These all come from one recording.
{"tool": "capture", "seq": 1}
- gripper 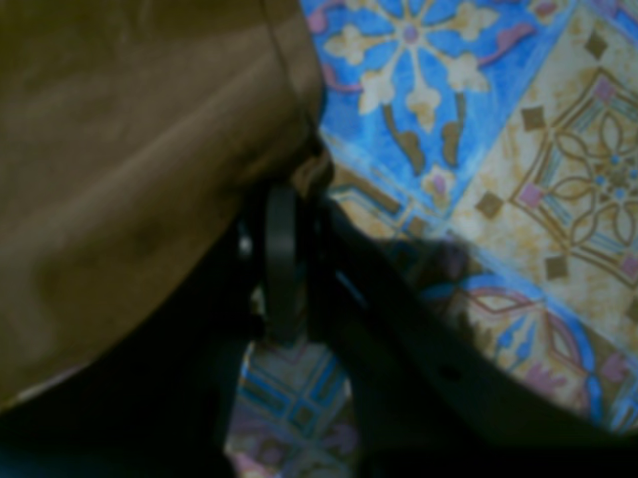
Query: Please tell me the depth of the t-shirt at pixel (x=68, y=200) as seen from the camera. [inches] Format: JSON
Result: {"estimate_in": 4.2}
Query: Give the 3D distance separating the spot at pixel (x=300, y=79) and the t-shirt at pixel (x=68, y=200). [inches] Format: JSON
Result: {"estimate_in": 3.2}
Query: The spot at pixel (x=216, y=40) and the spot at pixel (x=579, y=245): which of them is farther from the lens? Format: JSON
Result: {"estimate": "spot at pixel (x=579, y=245)"}
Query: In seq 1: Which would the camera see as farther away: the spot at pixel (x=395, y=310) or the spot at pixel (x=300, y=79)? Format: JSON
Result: {"estimate": "spot at pixel (x=300, y=79)"}
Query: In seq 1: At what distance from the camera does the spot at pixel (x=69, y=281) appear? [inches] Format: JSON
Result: {"estimate_in": 4.2}
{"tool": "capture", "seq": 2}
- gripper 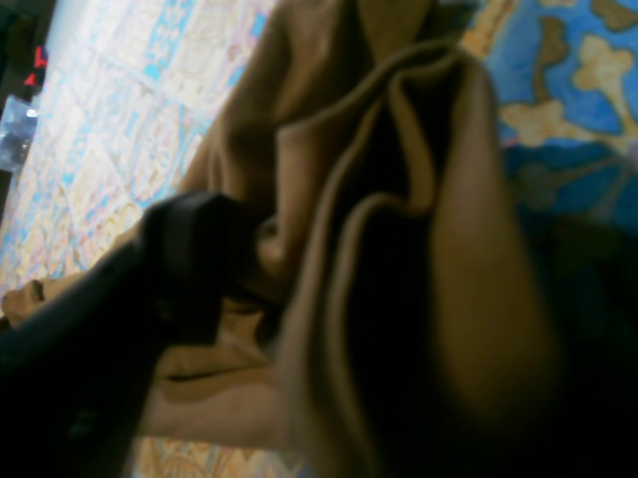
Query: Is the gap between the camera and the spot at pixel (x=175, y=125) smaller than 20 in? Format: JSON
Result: {"estimate": true}
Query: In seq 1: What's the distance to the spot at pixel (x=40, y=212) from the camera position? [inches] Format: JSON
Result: {"estimate_in": 4.2}
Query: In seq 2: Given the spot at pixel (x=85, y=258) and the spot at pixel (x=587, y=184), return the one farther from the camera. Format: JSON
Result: {"estimate": "spot at pixel (x=85, y=258)"}
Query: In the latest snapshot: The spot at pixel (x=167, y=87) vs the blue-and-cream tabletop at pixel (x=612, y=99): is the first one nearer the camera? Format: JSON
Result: {"estimate": false}
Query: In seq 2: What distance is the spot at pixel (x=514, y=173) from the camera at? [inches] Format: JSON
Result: {"estimate_in": 3.8}
